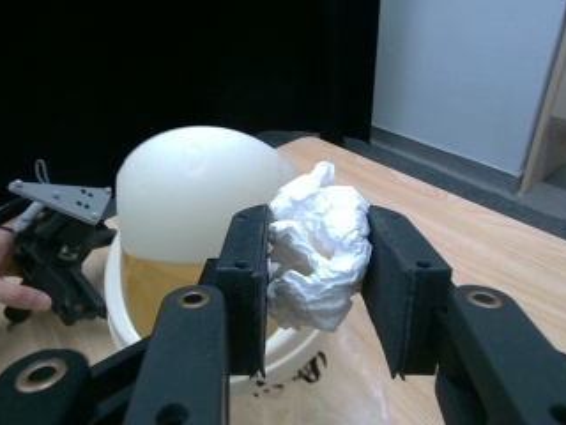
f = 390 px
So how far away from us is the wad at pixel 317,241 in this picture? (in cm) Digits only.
9.7
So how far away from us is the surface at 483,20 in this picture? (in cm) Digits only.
135.2
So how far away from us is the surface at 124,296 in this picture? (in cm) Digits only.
20.5
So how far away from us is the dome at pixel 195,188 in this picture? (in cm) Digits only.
17.9
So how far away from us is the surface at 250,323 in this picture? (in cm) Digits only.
7.6
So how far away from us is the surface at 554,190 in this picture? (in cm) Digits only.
151.8
